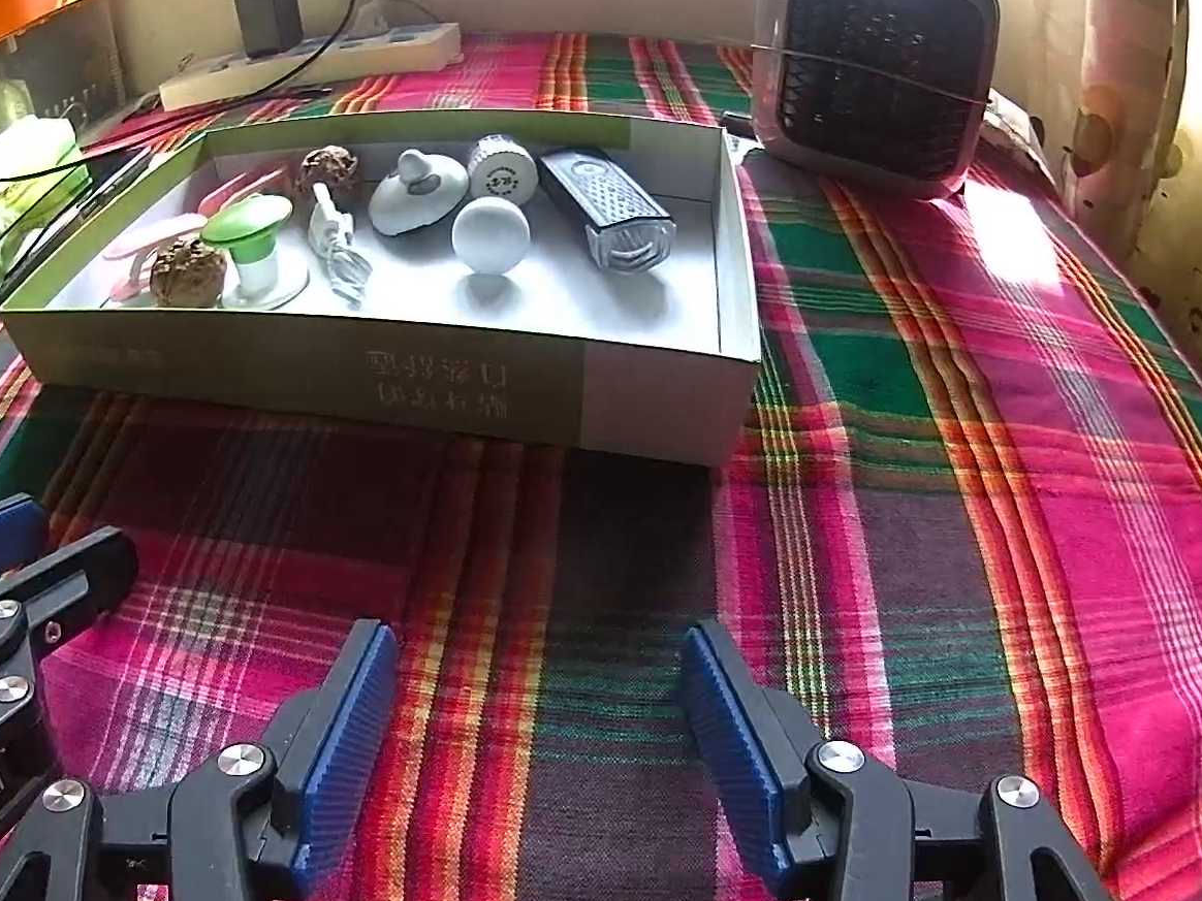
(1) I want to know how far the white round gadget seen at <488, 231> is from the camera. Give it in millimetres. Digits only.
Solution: 192
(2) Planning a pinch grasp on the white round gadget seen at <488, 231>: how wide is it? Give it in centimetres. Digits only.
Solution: 2.6
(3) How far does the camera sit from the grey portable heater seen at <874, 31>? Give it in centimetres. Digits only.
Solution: 19.8
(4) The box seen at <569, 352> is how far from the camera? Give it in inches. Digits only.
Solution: 5.3
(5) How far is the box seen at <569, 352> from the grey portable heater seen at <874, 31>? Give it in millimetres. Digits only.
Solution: 228
